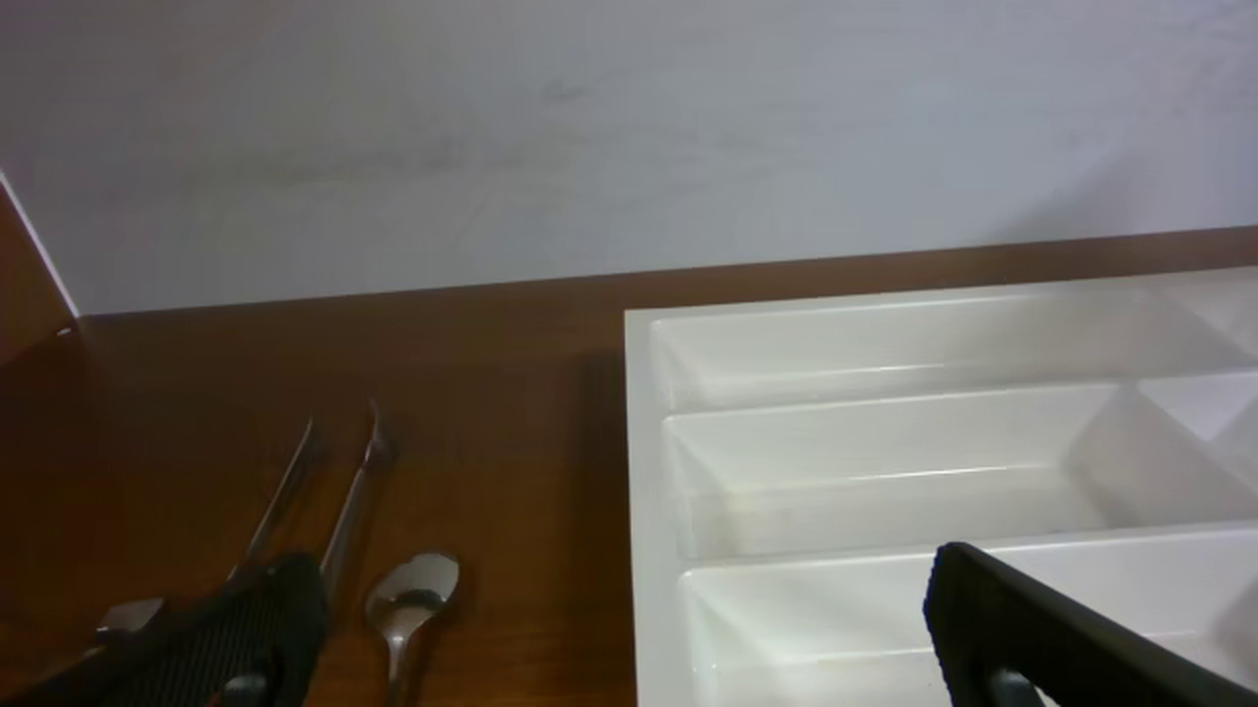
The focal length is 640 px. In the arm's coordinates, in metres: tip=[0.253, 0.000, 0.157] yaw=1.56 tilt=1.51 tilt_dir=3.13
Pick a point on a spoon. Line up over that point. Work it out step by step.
Spoon: pixel (413, 592)
Where the gripper would land: below the image
Error right in the image ≈ -0.116 m
Error up in the image ≈ 0.142 m
Image right, in the arm's axes = (cos(yaw), sin(yaw)) = (cos(1.56), sin(1.56)) = (0.011, 1.000)
Image up, in the arm's axes = (-sin(yaw), cos(yaw)) = (-1.000, 0.011)
Move = error right · image right + error up · image up = -0.116 · (0.011, 1.000) + 0.142 · (-1.000, 0.011) = (-0.143, -0.114) m
New position = tip + move = (0.253, 0.000) + (-0.143, -0.114) = (0.110, -0.114) m
Distance to move = √((-0.143)² + (-0.114)²) = 0.183 m
Already lined up (within 0.02 m)? 0.183 ≥ 0.02, so no
